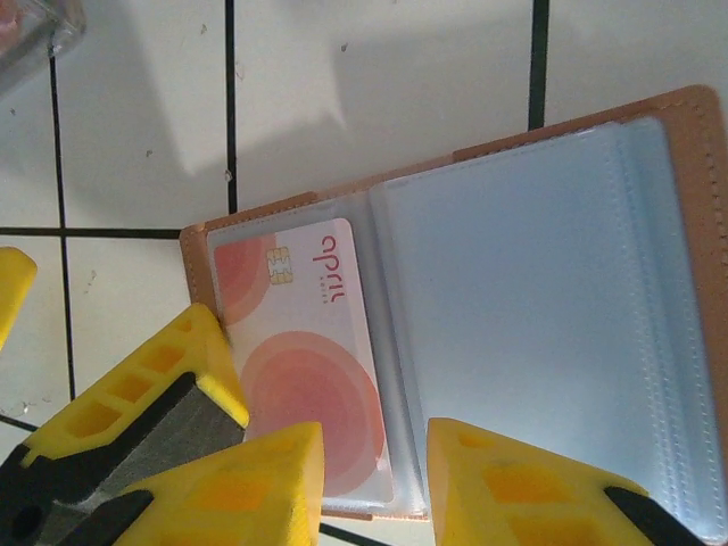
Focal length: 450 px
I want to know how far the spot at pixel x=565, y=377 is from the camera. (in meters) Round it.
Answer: Roughly 0.11 m from the viewpoint.
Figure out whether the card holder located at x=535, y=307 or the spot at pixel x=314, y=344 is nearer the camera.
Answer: Pretty sure it's the card holder located at x=535, y=307.
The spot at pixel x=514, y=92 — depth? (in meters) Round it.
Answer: Maybe 0.12 m.
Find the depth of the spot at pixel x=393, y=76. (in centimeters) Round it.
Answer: About 13 cm.
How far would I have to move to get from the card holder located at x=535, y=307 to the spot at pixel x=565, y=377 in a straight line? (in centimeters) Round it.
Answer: About 2 cm apart.
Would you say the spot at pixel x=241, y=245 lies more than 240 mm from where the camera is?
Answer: No
